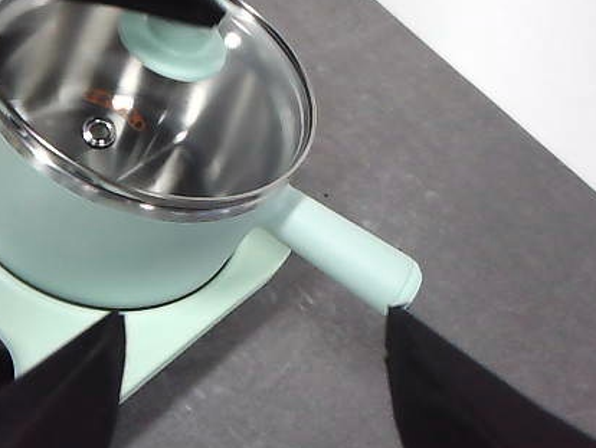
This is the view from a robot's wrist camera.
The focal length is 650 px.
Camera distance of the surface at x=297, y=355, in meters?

Around 0.418 m.

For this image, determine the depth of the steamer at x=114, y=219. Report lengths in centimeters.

Around 25.5 cm.

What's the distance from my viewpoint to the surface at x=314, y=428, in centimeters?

Close to 39.5 cm.

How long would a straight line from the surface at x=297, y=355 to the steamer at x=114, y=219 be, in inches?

I'd say 7.8 in.

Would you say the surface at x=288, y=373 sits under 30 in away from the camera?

Yes.

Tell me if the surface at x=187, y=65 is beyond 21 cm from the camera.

Yes.

